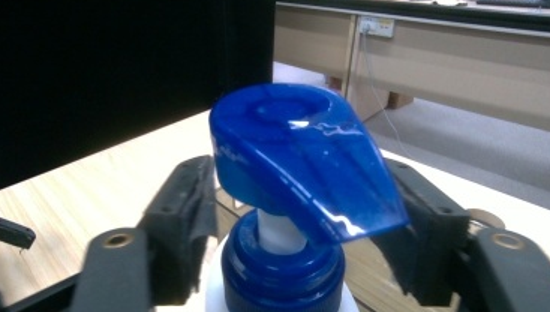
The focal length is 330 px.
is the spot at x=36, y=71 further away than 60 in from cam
no
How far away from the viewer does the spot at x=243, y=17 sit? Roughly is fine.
59 in
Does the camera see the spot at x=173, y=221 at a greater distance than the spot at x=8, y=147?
no
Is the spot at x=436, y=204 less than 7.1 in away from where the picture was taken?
yes
